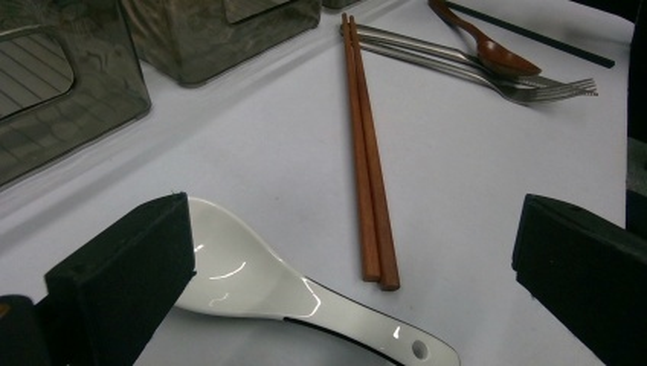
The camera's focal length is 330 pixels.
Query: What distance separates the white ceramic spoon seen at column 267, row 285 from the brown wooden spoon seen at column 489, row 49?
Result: 26.6 cm.
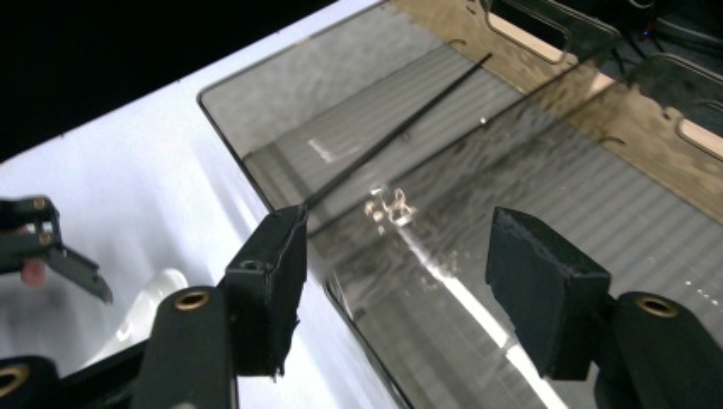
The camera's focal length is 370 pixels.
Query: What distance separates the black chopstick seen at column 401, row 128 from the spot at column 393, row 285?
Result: 14.4 cm.
